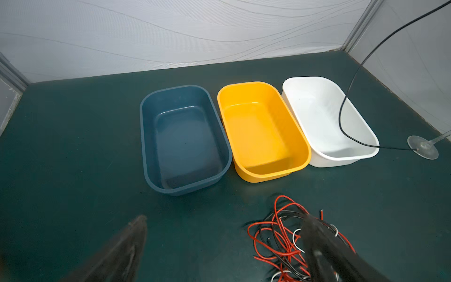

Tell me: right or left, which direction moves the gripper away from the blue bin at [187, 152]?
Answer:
Right
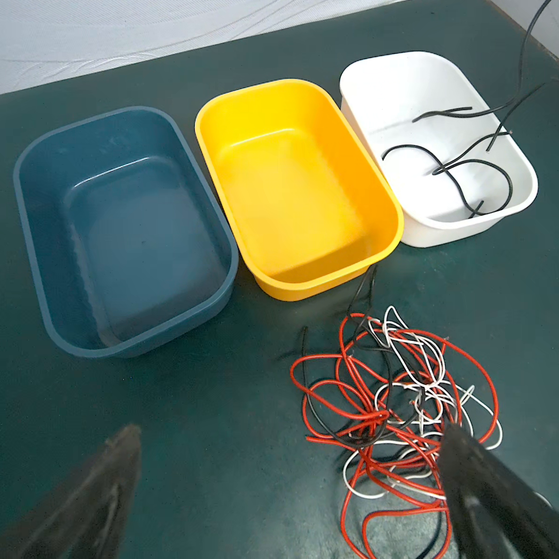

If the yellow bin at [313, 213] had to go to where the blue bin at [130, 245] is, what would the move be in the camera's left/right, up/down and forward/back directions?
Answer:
204 mm left, then 37 mm down, then 28 mm back
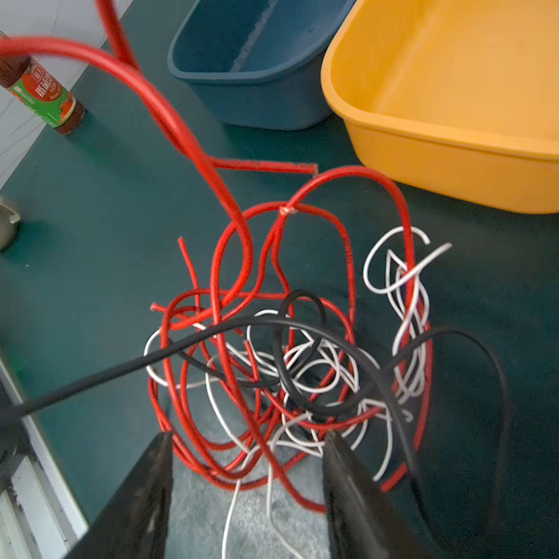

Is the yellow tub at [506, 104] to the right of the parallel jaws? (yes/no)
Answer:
Yes
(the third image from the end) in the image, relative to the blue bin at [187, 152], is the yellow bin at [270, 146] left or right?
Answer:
Right
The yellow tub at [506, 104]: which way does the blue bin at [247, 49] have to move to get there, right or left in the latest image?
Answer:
Right
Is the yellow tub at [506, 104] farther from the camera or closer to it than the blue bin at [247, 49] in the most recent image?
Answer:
Closer
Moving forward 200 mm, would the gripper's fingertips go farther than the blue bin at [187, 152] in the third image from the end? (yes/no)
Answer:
No
